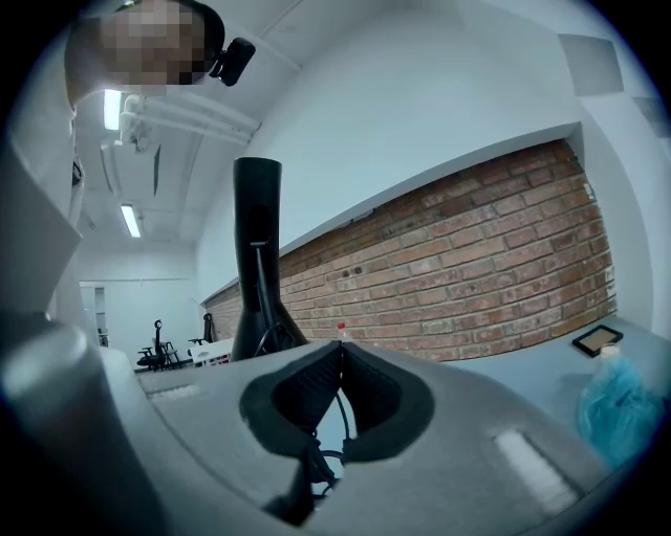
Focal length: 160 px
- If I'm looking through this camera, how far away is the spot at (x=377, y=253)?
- 25.8 inches.
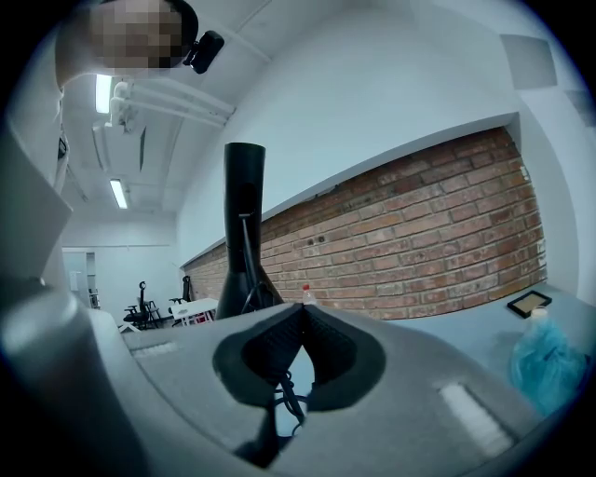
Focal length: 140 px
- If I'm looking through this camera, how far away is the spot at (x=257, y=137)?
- 34.1 inches.
